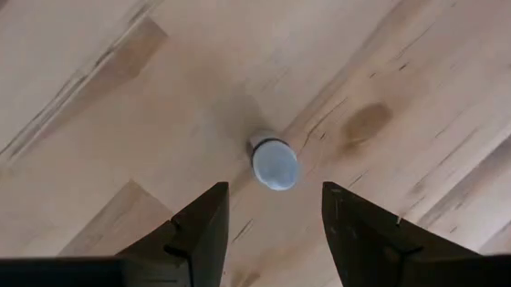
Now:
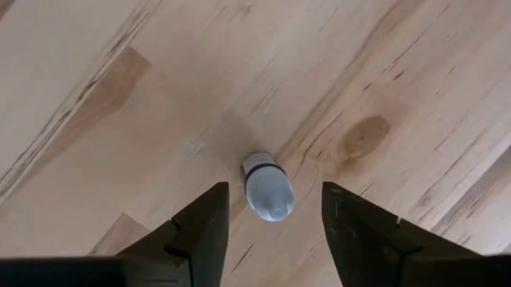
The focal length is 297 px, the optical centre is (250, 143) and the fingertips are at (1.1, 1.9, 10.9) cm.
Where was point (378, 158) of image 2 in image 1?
[378, 145]
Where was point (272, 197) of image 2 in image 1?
[278, 167]
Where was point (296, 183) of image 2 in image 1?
[300, 159]
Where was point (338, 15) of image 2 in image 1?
[349, 6]
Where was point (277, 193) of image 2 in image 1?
[283, 164]
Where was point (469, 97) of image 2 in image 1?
[468, 93]
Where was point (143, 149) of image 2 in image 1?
[154, 120]
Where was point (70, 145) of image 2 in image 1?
[84, 110]
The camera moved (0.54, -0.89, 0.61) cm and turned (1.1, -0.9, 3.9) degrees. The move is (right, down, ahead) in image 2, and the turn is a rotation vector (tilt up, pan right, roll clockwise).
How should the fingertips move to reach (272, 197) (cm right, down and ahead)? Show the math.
Match in image 1: (278, 167)
Lens distortion: small
Corrected for the turn = (278, 167) rotated by (-1.1, 0.9, -3.9) degrees = (285, 171)
Shift in y = 171 - 197 = -26 px
Pixels from centre = 171 - 143 = 28 px
Depth = (focal length * move down - pixels from centre * move ahead) / shift = (297 * (-0.89) - 28 * 0.61) / (-26) = (-264.33 - 17.08) / (-26) = -281.41 / (-26) = 10.8 cm
Right of the camera = (x - centre x) * depth / focal length = (272 - 250) * 10.8 / 297 = 0.8 cm
Down from the camera = (y - centre y) * depth / focal length = (197 - 143) * 10.8 / 297 = 2.0 cm
From the fingertips = (right, down, depth) - fingertips = (0.8, 2.0, 10.8) - (1.1, 1.9, 10.9) = (-0.3, 0.1, -0.1) cm
Between the fingers? yes
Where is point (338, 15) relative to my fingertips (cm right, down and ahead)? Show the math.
Match in image 1: (349, 6)
Lens distortion: small
Corrected for the turn = (349, 6) rotated by (-1.1, 0.9, -3.9) degrees = (344, 6)
Shift in y = 6 - 15 = -9 px, too small to triangulate
Estimated depth: about 14.0 cm
Right of the camera = (x - centre x) * depth / focal length = (338 - 250) * 14.0 / 297 = 4.1 cm
Down from the camera = (y - centre y) * depth / focal length = (15 - 143) * 14.0 / 297 = -6.0 cm
From the fingertips = (right, down, depth) - fingertips = (4.1, -6.0, 14.0) - (1.1, 1.9, 10.9) = (3.0, -7.9, 3.1) cm
Between the fingers? no
